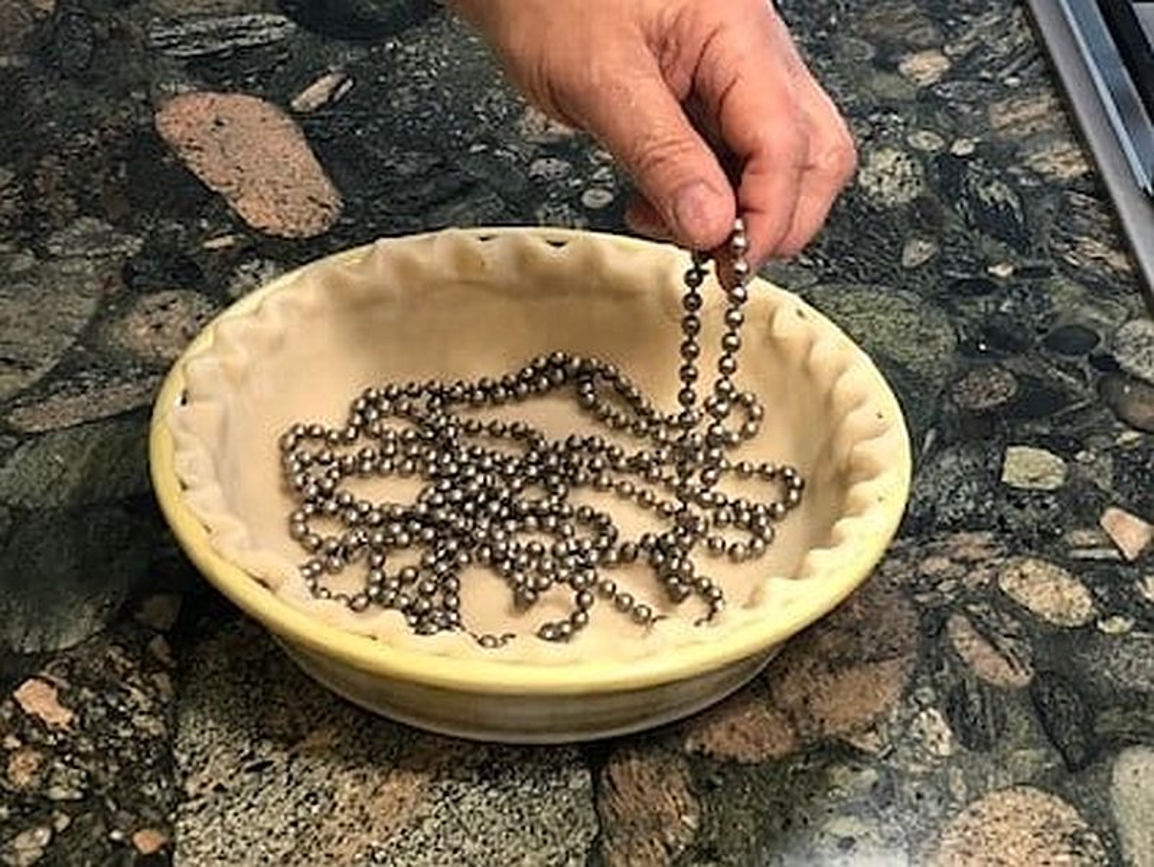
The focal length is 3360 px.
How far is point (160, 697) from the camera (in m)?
1.065
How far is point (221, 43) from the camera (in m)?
1.378
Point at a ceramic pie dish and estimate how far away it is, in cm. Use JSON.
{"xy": [491, 338], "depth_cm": 116.5}
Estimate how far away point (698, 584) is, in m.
1.090
